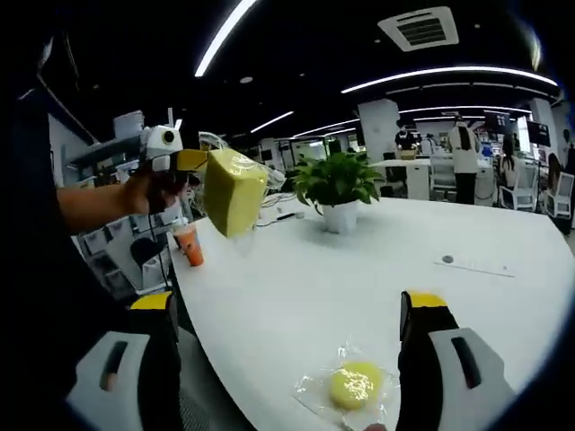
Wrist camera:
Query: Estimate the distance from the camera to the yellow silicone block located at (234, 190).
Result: Depth: 6.8 inches.
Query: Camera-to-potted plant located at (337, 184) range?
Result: Depth: 25.4 inches.
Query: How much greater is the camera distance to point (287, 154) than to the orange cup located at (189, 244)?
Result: It's 187.6 inches deeper.
